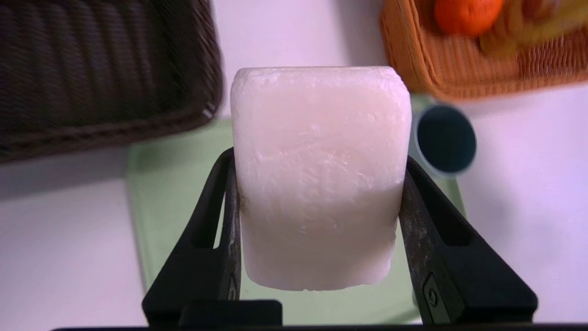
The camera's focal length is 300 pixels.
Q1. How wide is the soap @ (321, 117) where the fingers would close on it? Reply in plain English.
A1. Approximately 61mm.

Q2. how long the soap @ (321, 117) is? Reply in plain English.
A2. Probably 87mm.

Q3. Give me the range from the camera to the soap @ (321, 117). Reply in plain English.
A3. The soap @ (321, 117) sits about 100mm away.

